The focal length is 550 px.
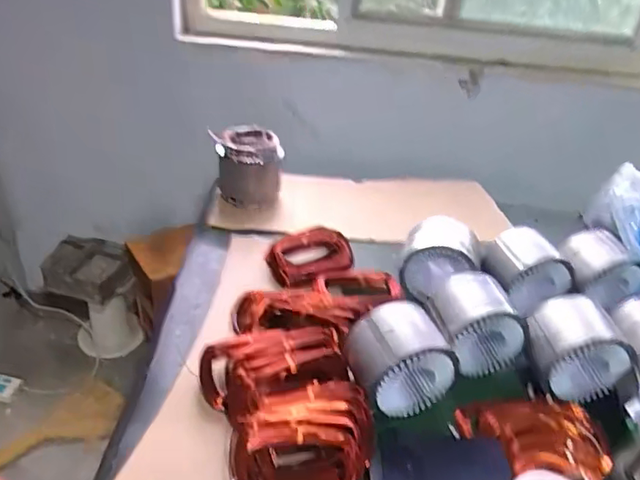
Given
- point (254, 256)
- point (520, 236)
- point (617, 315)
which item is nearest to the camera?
point (617, 315)

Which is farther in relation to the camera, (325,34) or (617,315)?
(325,34)

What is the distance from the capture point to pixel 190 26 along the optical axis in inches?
62.70

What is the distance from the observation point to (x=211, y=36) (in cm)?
157.4

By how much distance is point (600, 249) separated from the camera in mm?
1147

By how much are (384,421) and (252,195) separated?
663 millimetres

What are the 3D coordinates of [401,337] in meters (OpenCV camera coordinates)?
(0.123, 0.147, 0.828)

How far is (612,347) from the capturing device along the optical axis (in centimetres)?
90.0

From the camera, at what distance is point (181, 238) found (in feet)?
5.341

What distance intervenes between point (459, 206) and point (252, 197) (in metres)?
0.544

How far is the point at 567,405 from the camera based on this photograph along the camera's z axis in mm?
913

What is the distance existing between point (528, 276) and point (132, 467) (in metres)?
0.785

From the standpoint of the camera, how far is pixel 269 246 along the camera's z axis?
122.4 centimetres

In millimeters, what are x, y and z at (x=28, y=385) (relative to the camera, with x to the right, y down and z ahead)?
(-958, 479, 1808)

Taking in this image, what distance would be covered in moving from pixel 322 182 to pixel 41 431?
1140 mm

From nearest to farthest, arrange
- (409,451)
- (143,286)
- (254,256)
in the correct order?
(409,451), (254,256), (143,286)

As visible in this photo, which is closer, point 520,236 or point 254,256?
point 520,236

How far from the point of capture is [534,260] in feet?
3.541

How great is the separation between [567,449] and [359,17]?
46.43 inches

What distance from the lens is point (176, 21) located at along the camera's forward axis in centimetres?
154.0

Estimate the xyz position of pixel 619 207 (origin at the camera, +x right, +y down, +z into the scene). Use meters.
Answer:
(0.646, -0.070, 1.189)

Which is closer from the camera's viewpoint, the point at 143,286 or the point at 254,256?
the point at 254,256

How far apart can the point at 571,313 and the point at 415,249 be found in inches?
12.14
